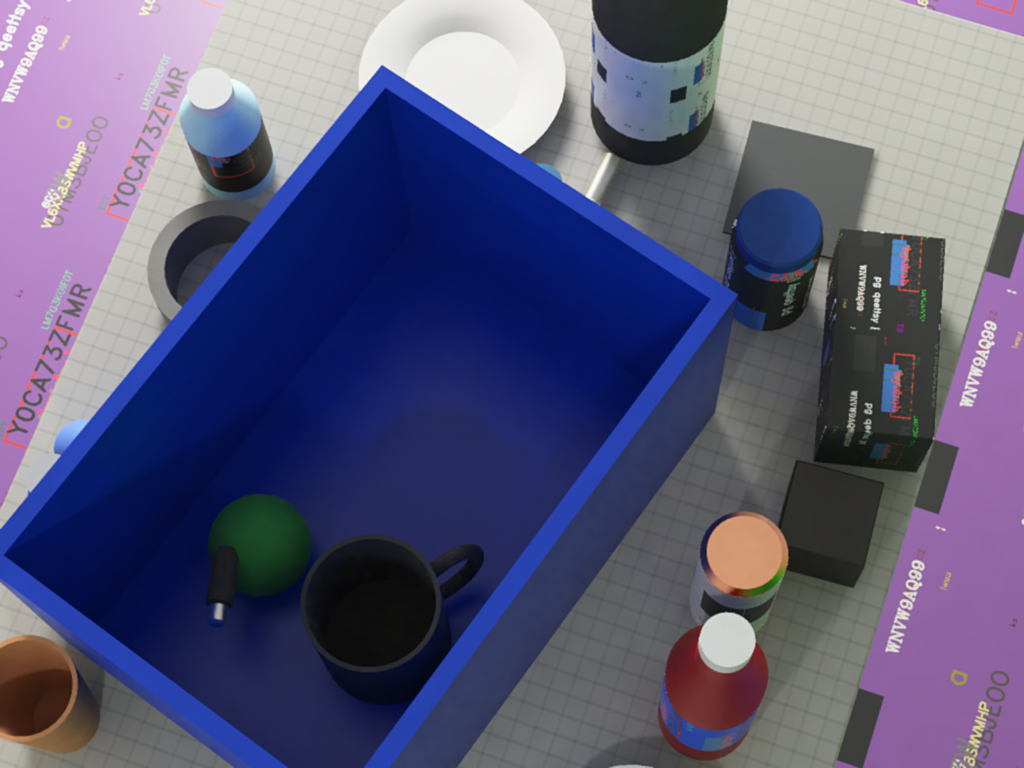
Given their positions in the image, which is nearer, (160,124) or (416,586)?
(416,586)

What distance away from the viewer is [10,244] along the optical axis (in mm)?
2171

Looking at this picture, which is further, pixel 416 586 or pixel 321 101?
pixel 321 101

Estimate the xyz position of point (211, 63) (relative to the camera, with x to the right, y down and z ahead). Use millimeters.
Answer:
(-219, -233, 1524)

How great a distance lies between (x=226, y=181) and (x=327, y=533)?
0.258 metres

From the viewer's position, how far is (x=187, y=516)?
1.410 m

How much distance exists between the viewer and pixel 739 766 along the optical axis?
1.347m

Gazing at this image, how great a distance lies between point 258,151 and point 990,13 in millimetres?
1064

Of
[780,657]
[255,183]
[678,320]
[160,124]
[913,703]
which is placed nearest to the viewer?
[678,320]

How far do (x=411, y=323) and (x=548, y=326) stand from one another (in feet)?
0.311

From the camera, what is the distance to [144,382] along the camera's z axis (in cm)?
121.1

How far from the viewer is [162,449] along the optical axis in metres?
1.300

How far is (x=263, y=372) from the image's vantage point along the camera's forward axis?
4.523 feet

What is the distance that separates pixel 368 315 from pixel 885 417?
0.363m

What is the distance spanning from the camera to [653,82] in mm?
1365

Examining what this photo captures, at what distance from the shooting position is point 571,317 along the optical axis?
1.412m

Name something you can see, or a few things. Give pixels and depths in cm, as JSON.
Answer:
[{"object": "plug", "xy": [221, 585], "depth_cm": 131.2}, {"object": "tile", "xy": [806, 173], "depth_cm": 147.7}]

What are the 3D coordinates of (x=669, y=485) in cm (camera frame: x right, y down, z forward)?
(10.6, 6.8, 140.9)
